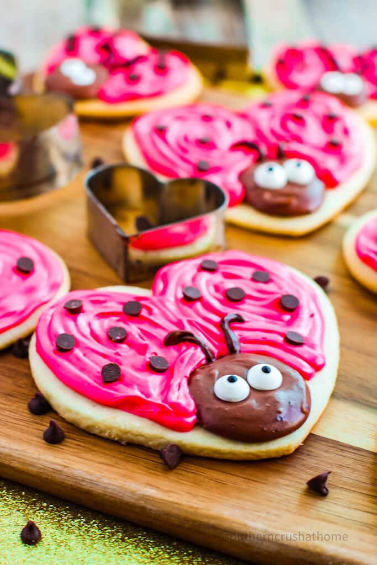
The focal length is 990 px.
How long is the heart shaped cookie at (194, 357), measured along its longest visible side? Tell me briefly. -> around 91 millimeters
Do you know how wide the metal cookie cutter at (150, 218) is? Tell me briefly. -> Just about 48 millimeters.
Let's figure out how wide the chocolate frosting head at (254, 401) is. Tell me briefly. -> Maybe 34 millimeters.
